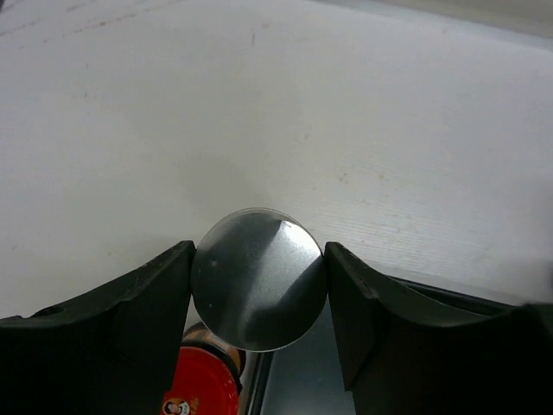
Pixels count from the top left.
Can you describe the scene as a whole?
A black two-fingered gripper holds a round, shiny silver object above a pale surface. Beneath it, at the bottom of the view, are a round item with a red top and a dark grey panel or tray.
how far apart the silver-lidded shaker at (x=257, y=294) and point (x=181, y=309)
approx. 3 cm
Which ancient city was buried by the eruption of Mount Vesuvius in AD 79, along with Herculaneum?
Pompeii
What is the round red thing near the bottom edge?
A lid, likely of a jar or bottle
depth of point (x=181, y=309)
approx. 13 cm
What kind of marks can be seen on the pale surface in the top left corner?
There are faint dark streaks that look like scuffs or scratches.
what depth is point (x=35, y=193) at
approx. 35 cm
